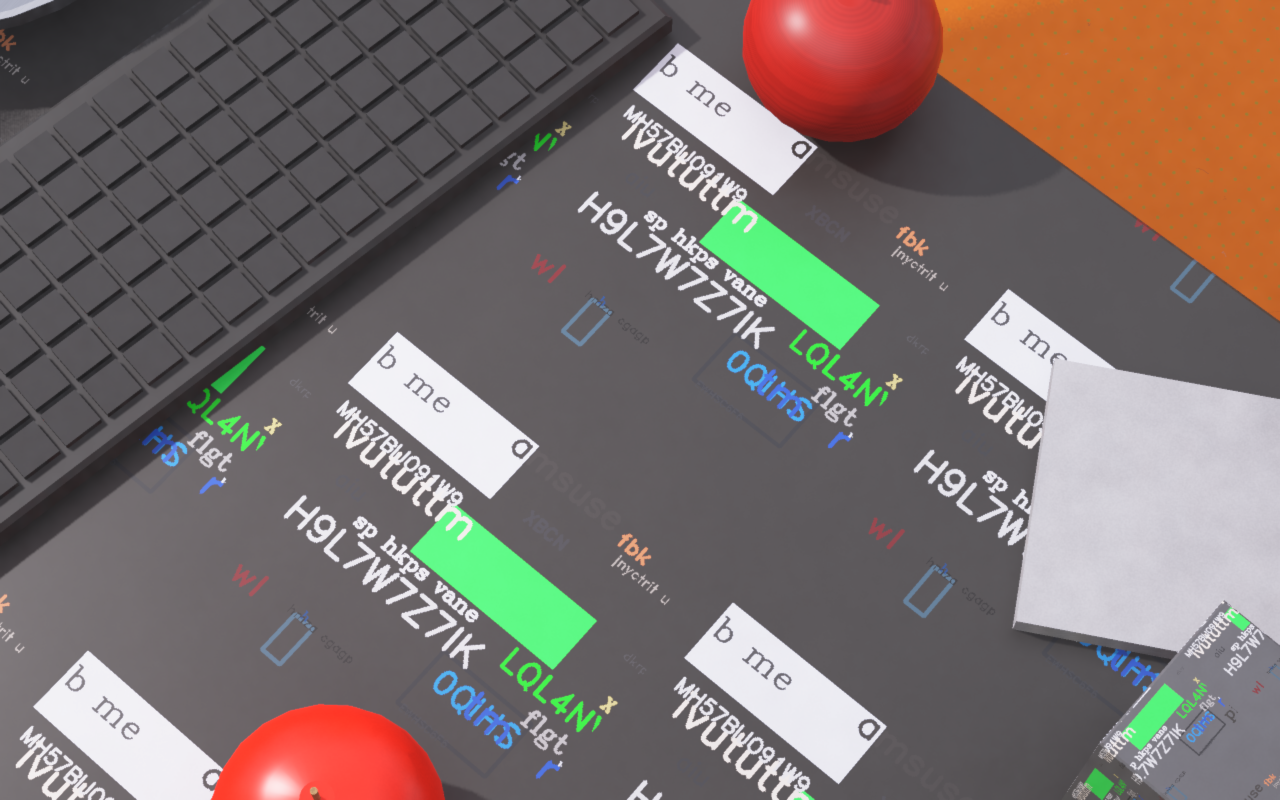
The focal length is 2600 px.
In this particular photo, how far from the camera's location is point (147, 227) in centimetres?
99.7

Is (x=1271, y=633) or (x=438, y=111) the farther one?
(x=438, y=111)

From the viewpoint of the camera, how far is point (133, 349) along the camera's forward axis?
0.977 metres

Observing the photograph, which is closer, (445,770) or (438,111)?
(445,770)

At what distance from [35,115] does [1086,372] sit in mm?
424

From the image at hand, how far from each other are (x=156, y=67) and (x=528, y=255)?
165 mm

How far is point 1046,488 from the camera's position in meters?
0.967

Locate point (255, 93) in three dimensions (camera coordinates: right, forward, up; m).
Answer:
(-0.150, 1.019, 0.120)

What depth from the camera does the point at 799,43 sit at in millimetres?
976

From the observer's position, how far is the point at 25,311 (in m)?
0.983

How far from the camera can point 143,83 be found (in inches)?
40.20

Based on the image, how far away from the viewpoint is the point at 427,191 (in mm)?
1007

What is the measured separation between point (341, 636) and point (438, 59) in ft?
0.773

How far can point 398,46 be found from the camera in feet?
3.371

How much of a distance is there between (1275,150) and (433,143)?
1.229 meters

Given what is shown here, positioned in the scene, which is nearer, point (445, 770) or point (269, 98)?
point (445, 770)

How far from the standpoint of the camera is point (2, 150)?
1012mm

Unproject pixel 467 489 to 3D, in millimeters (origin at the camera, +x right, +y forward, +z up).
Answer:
(-65, 975, -34)

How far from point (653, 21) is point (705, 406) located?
0.529 ft

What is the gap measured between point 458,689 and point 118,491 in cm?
15.0

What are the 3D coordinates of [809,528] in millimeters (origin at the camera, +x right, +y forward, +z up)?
(63, 971, -48)
